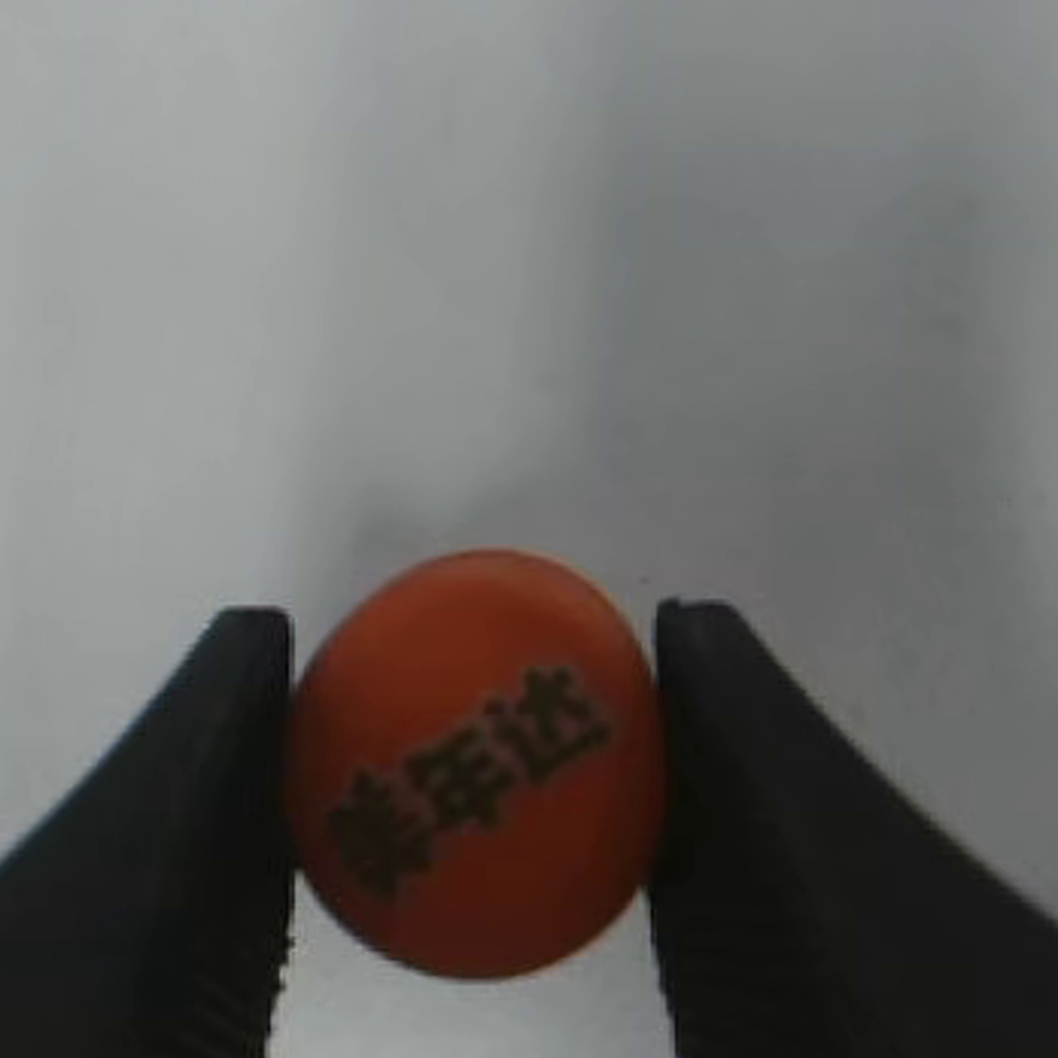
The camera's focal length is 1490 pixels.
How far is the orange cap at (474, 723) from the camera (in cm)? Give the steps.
Physical size: about 3.0 cm
Edges: (474, 554), (474, 977)
Size in the image = 977 - 554 = 423 px
Distance = focal length * physical size / size in the image = 1490 * 3.0 / 423 = 10.6 cm
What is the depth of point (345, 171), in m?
0.157
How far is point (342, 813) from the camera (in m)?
0.107
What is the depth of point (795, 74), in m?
0.154
